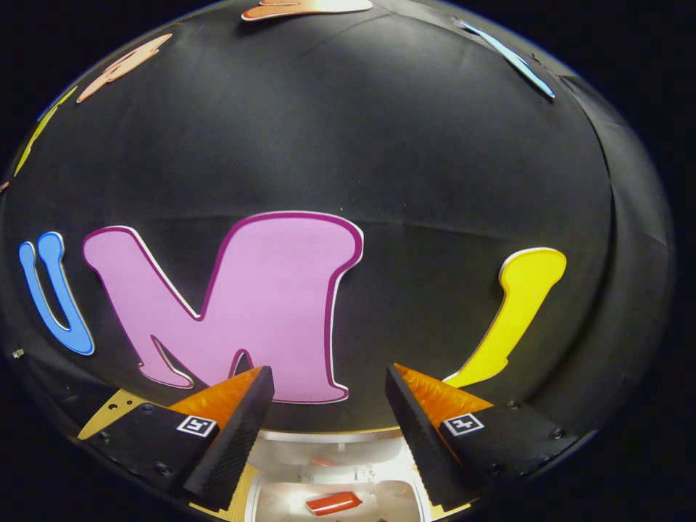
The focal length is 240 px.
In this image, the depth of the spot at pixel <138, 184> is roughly 0.15 m.
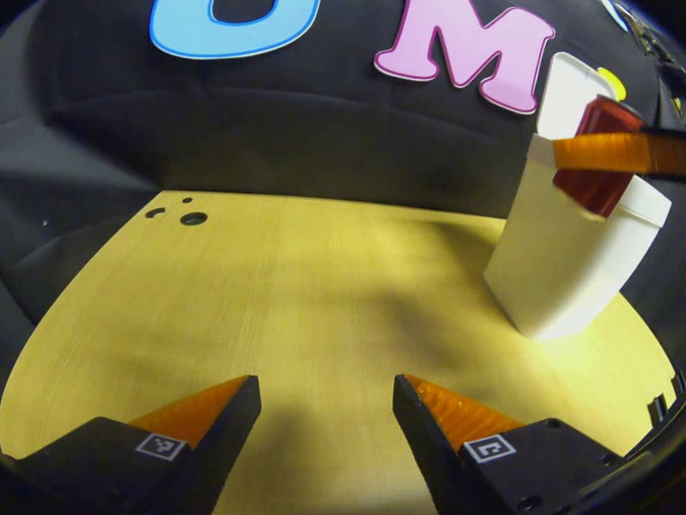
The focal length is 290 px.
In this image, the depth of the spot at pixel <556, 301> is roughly 0.30 m.
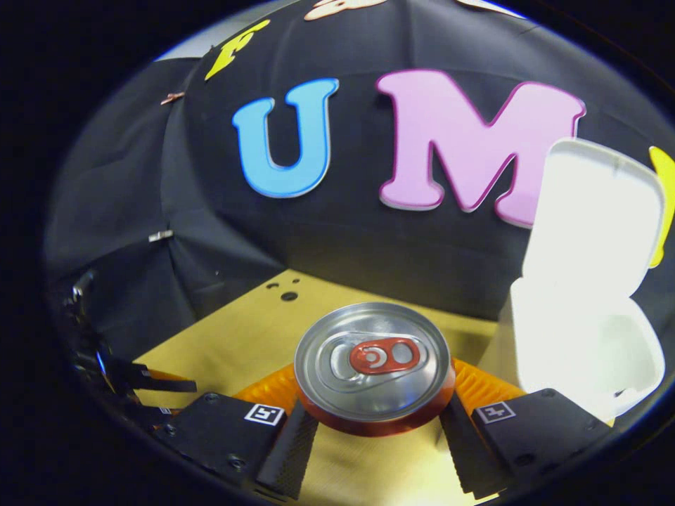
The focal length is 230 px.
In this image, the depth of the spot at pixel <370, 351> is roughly 0.08 m.
